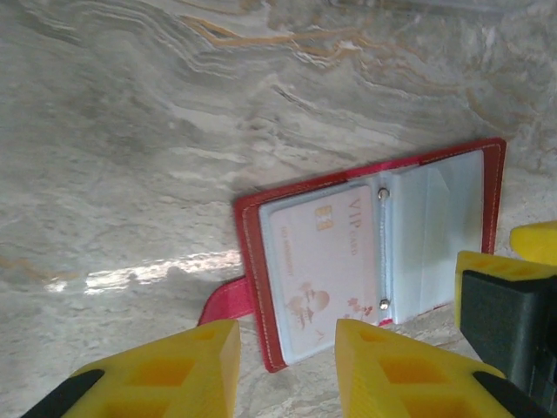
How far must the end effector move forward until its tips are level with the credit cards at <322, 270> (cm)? 7.6
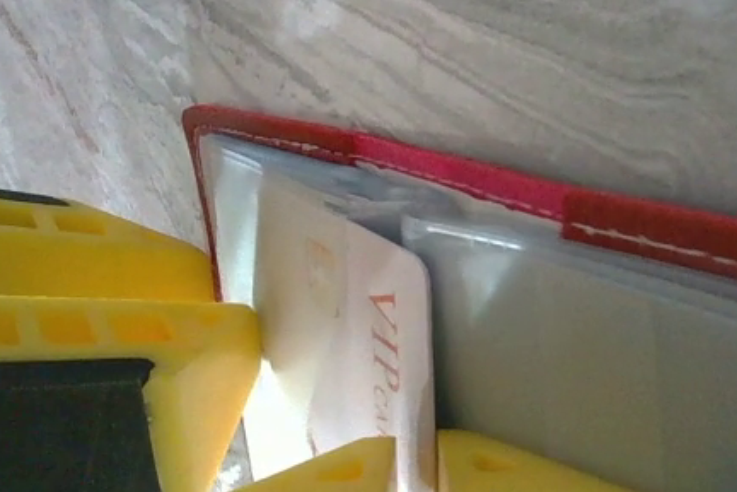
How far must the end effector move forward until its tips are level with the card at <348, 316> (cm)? 1.5
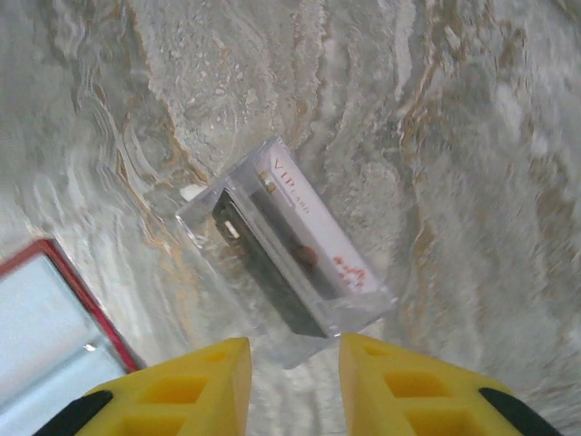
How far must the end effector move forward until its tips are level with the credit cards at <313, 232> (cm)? 9.4
